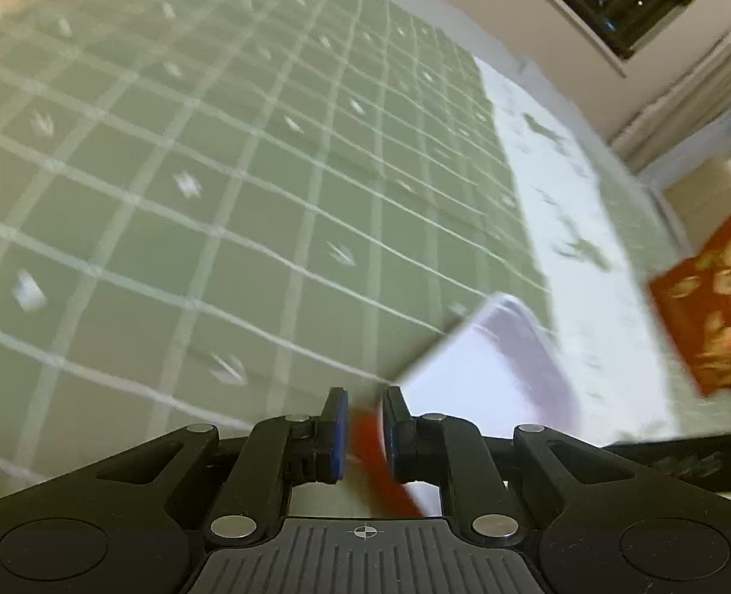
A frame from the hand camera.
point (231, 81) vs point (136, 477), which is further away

Point (231, 81) is deeper.

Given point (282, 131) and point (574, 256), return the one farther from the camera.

Point (574, 256) is farther.

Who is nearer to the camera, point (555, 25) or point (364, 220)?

Closer: point (364, 220)

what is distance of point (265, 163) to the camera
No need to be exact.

About 26 cm.

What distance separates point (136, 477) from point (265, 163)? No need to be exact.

I'd say 22 cm.

